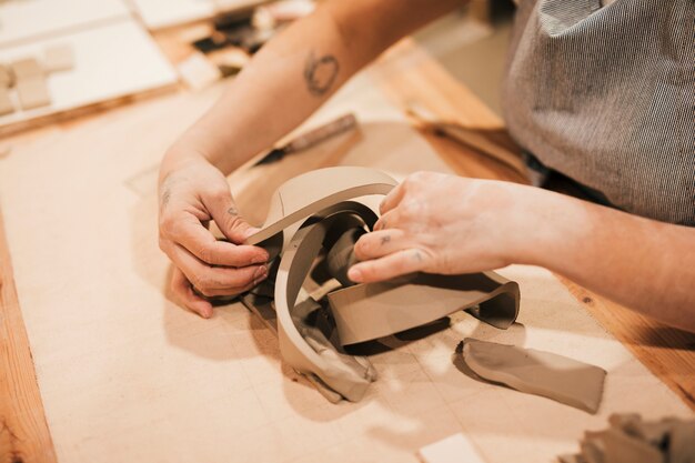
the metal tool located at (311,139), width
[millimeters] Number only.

17

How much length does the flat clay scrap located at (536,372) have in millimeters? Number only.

119

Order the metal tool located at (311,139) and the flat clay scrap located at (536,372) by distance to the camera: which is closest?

flat clay scrap

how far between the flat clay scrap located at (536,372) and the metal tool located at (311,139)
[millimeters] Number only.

410

